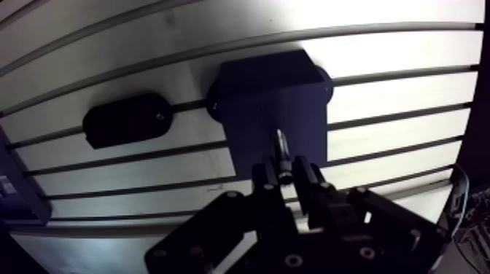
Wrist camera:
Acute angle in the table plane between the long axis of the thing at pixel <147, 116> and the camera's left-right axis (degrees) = 8
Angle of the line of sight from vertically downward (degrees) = 34
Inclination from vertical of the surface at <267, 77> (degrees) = 2
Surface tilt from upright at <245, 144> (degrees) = 90
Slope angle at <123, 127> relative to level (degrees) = 13
